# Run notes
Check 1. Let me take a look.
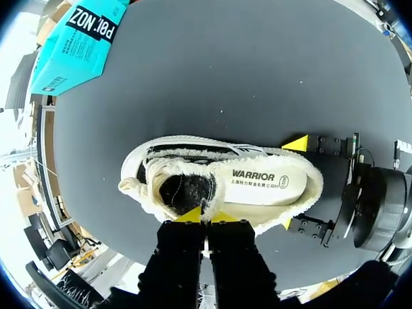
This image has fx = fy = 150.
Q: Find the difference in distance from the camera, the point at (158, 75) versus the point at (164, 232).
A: 13.0 cm
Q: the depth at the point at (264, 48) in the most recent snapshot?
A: 16.3 cm
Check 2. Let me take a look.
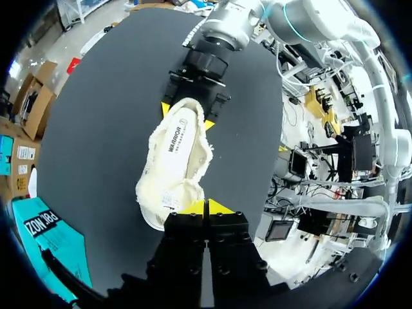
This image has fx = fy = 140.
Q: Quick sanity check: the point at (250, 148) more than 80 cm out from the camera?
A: No
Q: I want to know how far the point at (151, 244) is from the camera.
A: 24.0 cm
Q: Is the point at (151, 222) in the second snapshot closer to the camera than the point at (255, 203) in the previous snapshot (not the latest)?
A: No
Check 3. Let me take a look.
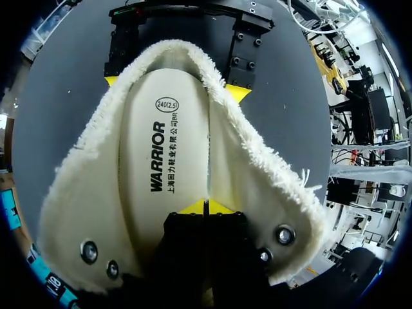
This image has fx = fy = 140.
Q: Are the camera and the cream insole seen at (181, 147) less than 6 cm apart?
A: No
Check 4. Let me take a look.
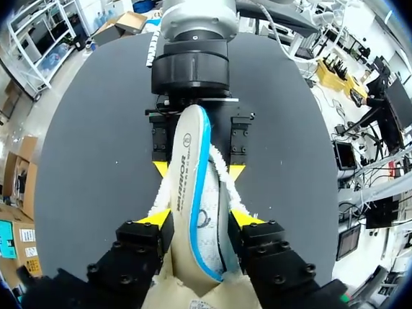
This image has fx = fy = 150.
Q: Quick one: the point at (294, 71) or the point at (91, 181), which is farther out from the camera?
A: The point at (294, 71)
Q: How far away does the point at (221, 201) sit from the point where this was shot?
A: 19.0 cm
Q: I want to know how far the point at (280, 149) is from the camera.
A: 23.4 cm
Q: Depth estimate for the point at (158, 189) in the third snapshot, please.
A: 9.2 cm
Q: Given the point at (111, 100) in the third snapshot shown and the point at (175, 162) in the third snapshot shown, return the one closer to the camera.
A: The point at (111, 100) in the third snapshot shown
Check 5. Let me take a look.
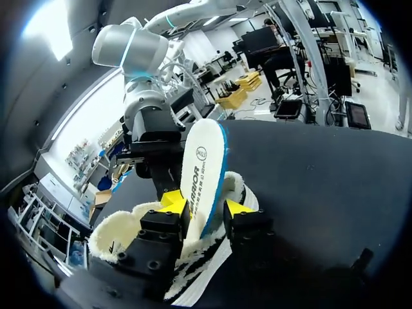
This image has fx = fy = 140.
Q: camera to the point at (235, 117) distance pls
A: 199.4 cm
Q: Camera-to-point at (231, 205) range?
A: 9.9 cm
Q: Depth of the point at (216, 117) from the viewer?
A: 182.0 cm
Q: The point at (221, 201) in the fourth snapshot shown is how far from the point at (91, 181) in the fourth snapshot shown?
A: 21.7 cm
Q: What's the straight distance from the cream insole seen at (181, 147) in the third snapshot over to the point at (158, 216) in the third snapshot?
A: 5.5 cm
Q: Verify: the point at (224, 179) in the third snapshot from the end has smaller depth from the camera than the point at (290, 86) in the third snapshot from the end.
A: Yes
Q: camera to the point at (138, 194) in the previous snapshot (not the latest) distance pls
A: 20.2 cm
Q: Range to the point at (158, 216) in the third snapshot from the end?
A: 8.8 cm
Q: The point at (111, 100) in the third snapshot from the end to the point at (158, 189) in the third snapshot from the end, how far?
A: 6.7 cm
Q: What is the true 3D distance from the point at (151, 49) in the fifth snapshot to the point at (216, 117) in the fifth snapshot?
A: 167.5 cm
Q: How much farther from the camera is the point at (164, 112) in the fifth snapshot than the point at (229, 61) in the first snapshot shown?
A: 3.0 cm
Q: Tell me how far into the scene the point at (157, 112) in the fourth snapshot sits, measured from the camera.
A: 17.7 cm
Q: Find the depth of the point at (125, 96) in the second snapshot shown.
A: 25.6 cm
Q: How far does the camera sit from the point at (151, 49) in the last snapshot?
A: 18.1 cm
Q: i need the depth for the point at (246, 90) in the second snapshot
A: 35.5 cm
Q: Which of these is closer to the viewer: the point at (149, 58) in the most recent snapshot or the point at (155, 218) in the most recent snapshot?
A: The point at (155, 218) in the most recent snapshot
